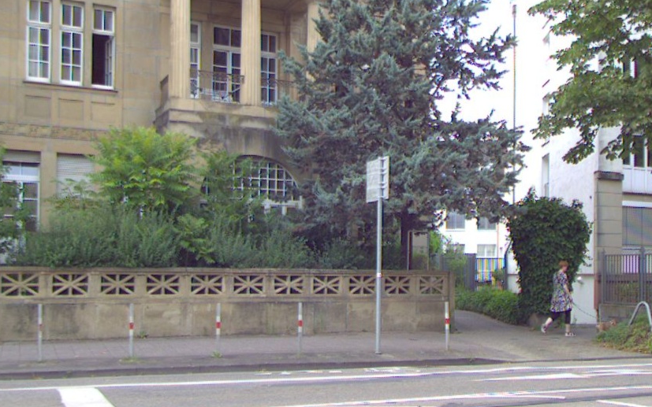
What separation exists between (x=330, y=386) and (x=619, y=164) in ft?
77.5

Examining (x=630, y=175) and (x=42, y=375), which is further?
(x=630, y=175)

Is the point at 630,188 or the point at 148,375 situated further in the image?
the point at 630,188

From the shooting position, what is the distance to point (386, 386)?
375 inches

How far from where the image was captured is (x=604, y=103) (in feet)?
57.4

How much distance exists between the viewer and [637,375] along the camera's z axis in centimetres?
1056

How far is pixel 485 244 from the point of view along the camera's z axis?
233ft

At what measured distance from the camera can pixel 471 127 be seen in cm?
1877

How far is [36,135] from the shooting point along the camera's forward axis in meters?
20.6

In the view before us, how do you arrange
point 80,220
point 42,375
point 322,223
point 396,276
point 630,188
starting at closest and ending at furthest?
point 42,375 → point 80,220 → point 396,276 → point 322,223 → point 630,188

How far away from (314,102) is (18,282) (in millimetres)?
8351

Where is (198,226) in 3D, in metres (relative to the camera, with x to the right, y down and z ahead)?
(-2.85, 0.50, 17.24)

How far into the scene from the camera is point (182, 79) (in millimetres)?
20554

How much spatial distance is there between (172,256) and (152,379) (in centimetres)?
663

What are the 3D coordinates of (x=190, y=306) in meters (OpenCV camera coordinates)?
(-2.83, 2.07, 16.03)

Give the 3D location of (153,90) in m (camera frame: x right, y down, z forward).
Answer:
(-4.88, -3.06, 22.03)

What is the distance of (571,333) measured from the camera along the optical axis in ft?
56.4

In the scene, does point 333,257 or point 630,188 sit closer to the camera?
point 333,257

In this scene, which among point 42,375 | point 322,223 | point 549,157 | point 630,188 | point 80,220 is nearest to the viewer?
point 42,375

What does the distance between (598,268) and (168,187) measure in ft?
57.7

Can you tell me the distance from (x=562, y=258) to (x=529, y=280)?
101cm

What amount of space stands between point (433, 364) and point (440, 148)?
635 centimetres

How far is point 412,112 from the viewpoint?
1738cm
